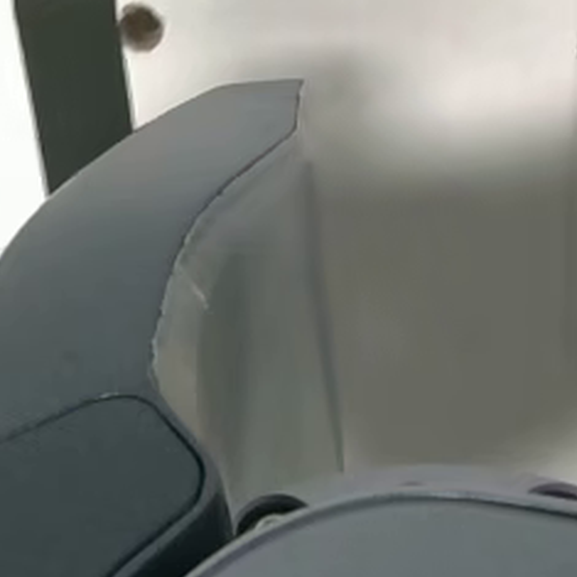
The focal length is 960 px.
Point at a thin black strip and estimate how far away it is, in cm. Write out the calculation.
Location: (65, 18)
Edge pixels: (30, 89), (125, 76)
Apparent size = √((125 - 30)² + (89 - 76)²) = 96 px
Real size ≈ 1.9 cm
Distance from the camera = focal length · real size / apparent size = 960 · 1.9 / 96 = 19.0 cm
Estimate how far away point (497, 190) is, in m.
0.20
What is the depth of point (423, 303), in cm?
21.5
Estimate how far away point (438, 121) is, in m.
0.20
